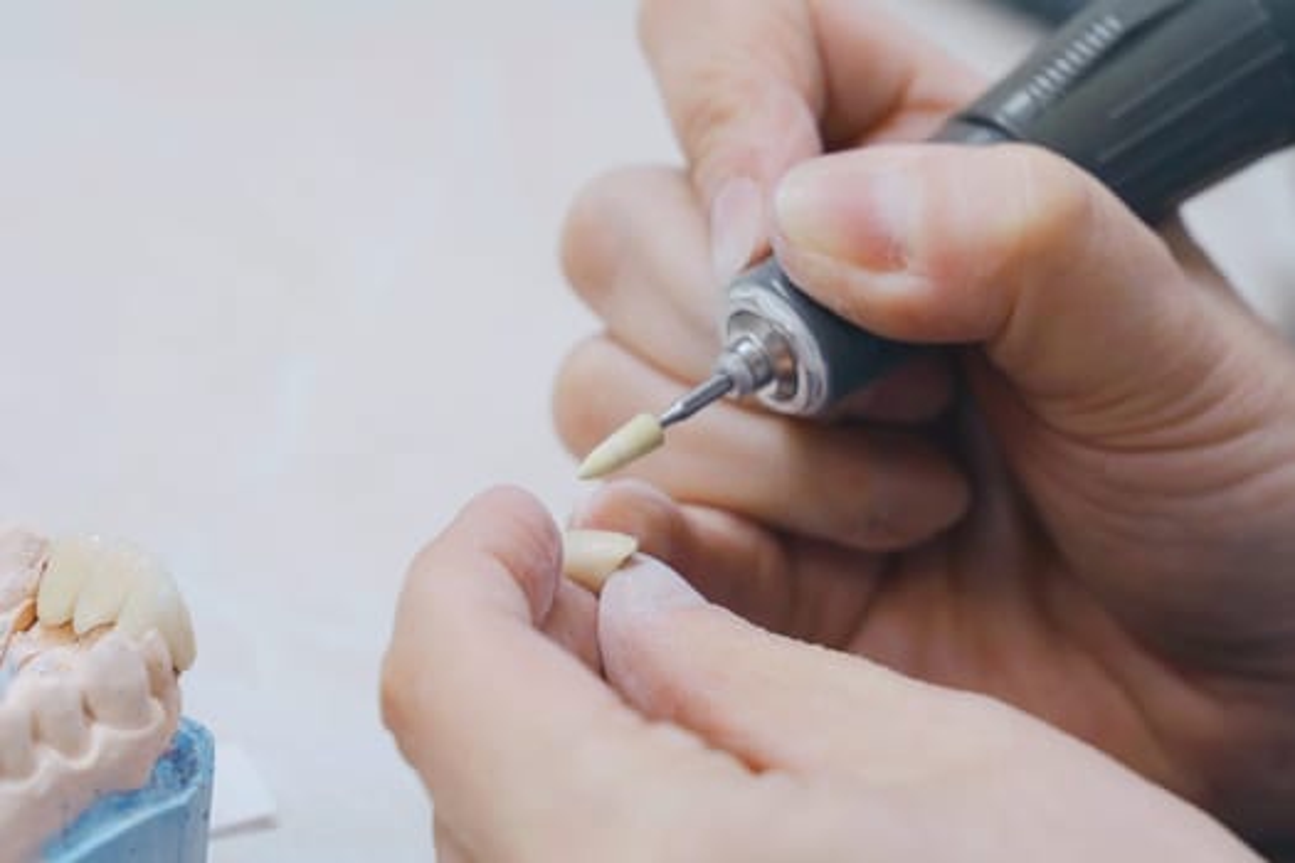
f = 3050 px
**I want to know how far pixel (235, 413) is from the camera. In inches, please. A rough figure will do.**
20

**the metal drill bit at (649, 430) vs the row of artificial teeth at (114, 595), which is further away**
metal drill bit

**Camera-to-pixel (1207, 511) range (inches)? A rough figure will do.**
18

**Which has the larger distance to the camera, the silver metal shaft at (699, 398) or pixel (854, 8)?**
pixel (854, 8)

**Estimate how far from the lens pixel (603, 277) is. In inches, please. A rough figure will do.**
20

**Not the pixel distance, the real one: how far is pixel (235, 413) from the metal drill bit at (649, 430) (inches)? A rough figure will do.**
5

